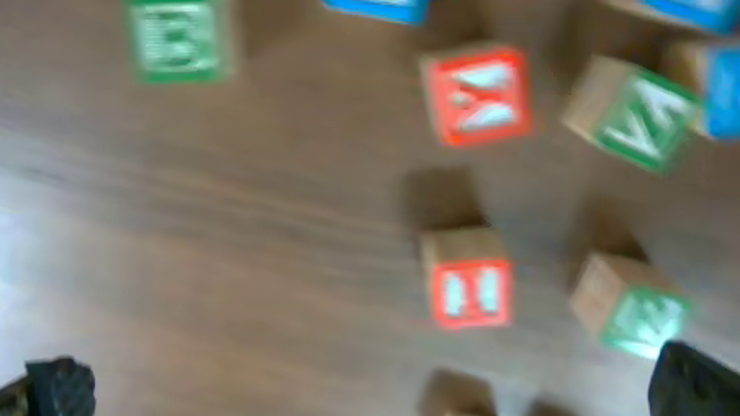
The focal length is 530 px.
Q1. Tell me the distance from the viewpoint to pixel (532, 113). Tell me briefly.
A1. Roughly 22.0 centimeters.

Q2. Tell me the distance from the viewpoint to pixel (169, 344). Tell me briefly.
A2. Roughly 26.3 centimeters.

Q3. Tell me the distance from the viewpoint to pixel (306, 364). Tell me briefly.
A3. Roughly 26.8 centimeters.

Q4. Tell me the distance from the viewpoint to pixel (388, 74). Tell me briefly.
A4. Roughly 21.4 centimeters.

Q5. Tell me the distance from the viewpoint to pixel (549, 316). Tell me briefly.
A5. Roughly 25.8 centimeters.

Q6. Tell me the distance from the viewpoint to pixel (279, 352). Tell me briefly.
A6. Roughly 26.5 centimeters.

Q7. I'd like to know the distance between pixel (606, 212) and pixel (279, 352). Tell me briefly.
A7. My estimate is 16.8 centimeters.

